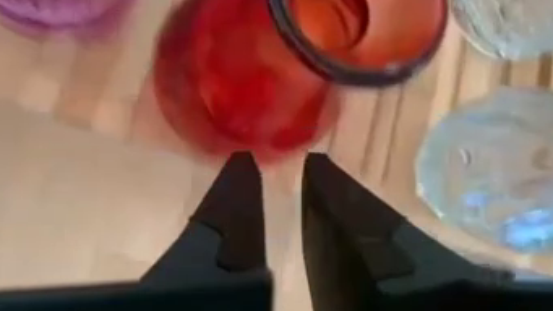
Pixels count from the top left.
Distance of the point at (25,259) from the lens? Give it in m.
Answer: Somewhere near 0.323 m.
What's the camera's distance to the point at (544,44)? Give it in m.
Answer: Roughly 0.233 m from the viewpoint.
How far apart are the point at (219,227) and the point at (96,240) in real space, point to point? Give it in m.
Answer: roughly 0.292 m
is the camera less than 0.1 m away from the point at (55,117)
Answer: no
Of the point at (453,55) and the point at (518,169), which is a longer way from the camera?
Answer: The point at (453,55) lies farther out.
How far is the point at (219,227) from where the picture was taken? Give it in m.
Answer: 0.073 m or so.
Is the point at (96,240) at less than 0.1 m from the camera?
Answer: no
